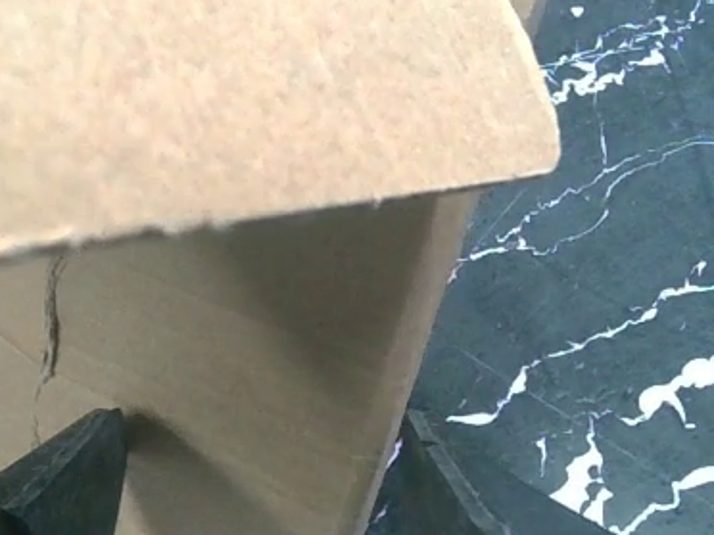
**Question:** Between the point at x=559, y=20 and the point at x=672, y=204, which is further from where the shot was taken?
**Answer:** The point at x=559, y=20.

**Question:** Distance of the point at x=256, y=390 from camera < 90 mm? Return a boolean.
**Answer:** False

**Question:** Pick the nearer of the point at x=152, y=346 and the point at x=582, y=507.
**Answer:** The point at x=152, y=346.

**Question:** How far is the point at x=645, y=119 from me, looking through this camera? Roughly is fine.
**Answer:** 296 mm.

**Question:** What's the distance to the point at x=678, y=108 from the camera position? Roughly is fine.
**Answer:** 296 mm.

